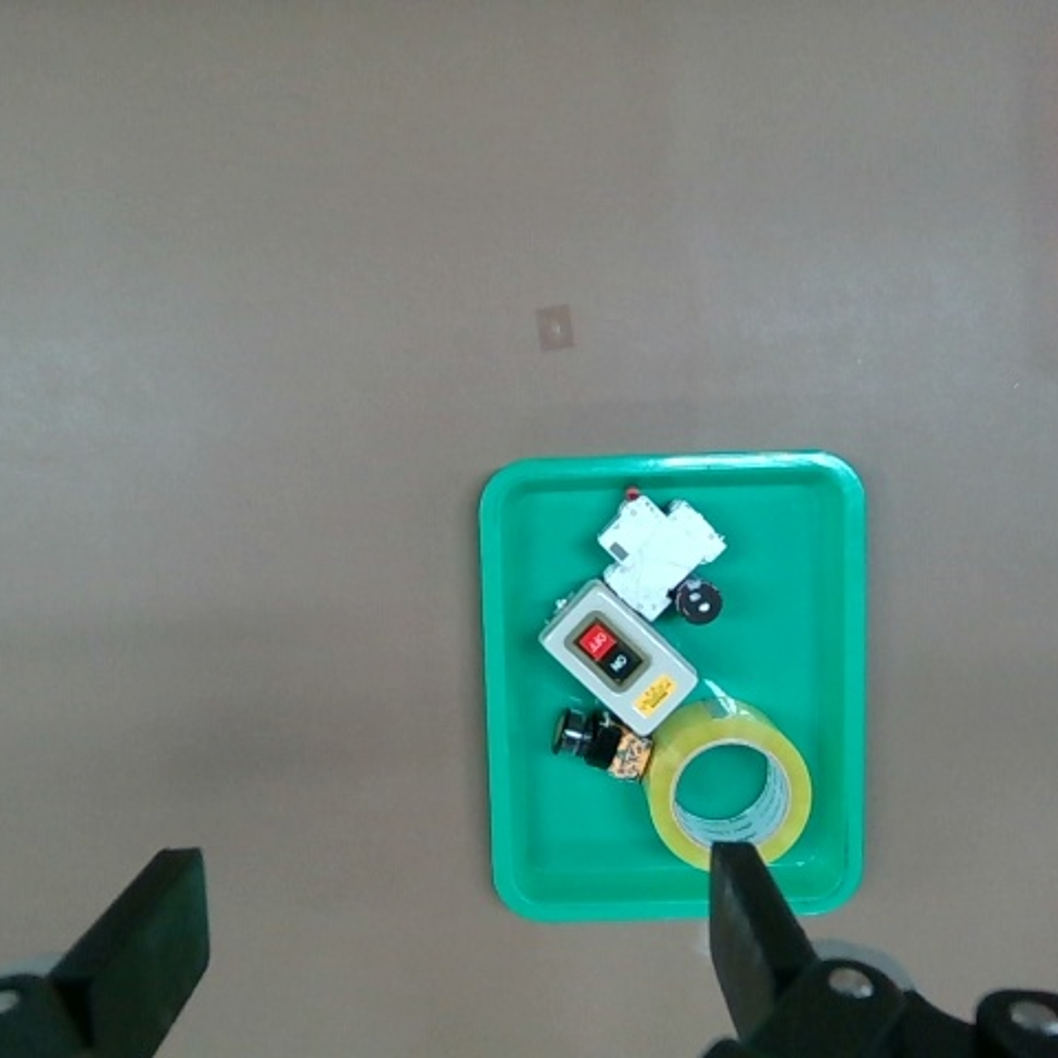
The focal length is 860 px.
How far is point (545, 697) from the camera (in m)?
0.619
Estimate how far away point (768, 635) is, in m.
0.614
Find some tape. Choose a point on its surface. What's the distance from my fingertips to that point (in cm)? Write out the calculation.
Where the fingertips would meet: pixel (462, 861), depth: about 16.4 cm
Tape: pixel (717, 721), depth: about 57.4 cm
Forward = object depth - fingertip depth = 57.4 - 16.4 = 41.0 cm
Right of the fingertips: about 14.6 cm
Down from the fingertips: about 6.1 cm
Straight-line distance = sqrt(forward^2 + right^2 + down^2) = sqrt(41.0^2 + 14.6^2 + 6.1^2) = 43.9 cm
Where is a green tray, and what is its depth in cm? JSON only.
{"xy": [580, 854], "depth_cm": 63.4}
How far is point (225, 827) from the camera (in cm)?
63.7
